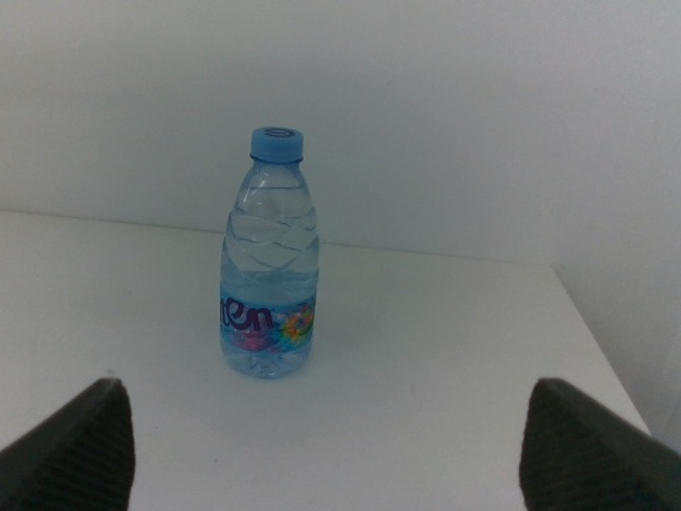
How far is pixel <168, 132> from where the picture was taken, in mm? Pixel <168, 132> appears at a camera distance of 627mm.
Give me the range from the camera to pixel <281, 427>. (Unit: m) Relative to the camera, pixel <281, 427> sits at a depth of 0.404m.
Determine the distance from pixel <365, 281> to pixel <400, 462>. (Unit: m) As the crow flies, pixel <365, 281> to pixel <400, 462> is 0.230m.
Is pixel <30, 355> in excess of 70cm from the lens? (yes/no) No
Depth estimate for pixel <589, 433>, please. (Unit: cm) Looking through the camera, pixel <589, 433> is about 9.8cm away.
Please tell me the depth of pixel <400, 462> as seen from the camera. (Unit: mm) Pixel <400, 462> sits 393mm from the camera.
